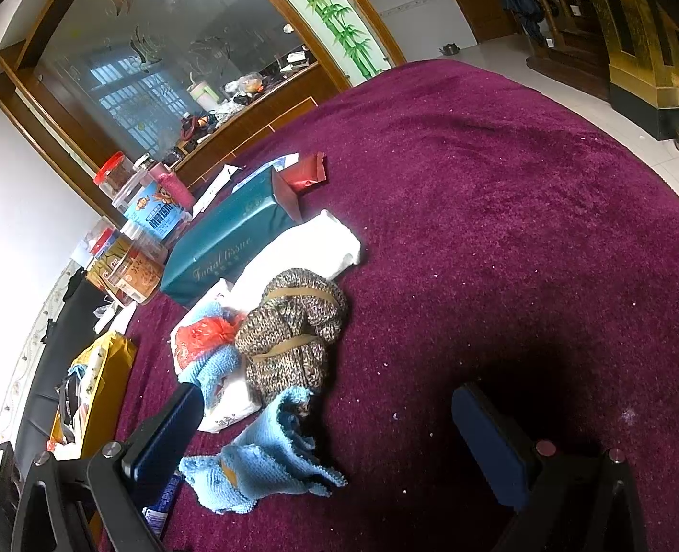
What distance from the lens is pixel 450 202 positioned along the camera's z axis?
188 mm

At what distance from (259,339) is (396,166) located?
200 mm

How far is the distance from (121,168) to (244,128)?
28.90 inches

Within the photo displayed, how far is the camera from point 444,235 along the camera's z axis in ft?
0.564

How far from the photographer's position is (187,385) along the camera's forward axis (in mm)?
95

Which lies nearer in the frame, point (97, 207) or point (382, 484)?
point (382, 484)

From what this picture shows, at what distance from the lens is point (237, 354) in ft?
0.523

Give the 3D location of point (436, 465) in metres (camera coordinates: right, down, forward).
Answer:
(0.040, 0.075, 0.095)

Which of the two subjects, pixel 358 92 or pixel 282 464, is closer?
pixel 282 464

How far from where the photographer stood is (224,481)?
101 millimetres

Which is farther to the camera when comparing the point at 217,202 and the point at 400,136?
the point at 217,202

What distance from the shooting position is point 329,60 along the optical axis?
907 mm

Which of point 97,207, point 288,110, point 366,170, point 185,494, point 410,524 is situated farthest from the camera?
point 97,207

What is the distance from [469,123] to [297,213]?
7.40 inches

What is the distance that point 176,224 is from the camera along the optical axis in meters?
0.524

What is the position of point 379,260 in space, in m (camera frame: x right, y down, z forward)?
(0.026, -0.010, 0.188)

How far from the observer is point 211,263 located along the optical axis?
0.791ft

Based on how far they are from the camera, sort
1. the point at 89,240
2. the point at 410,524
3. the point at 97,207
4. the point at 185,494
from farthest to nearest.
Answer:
the point at 97,207
the point at 89,240
the point at 185,494
the point at 410,524

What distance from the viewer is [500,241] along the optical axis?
0.147 metres

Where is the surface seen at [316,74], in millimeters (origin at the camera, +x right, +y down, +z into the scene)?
(-82, -780, 943)

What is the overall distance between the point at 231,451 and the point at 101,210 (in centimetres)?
190.2

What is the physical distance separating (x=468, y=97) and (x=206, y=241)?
32.4 centimetres

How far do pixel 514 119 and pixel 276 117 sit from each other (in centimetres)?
105.6
